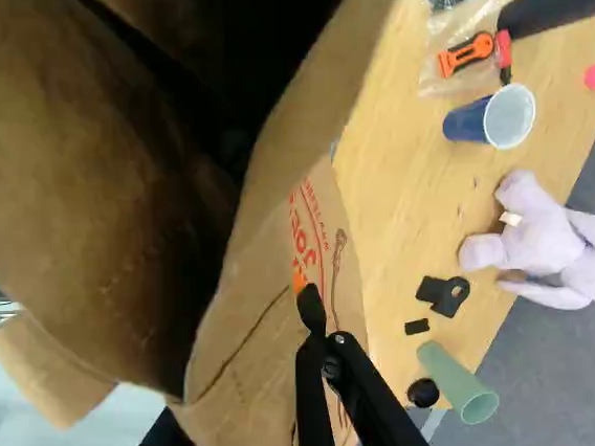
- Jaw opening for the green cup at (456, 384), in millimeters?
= 77
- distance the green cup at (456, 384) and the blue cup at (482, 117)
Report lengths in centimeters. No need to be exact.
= 53
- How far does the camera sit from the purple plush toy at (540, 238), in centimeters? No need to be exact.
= 46
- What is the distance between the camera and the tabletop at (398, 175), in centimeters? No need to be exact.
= 51
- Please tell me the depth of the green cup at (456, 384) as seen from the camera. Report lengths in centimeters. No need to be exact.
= 53
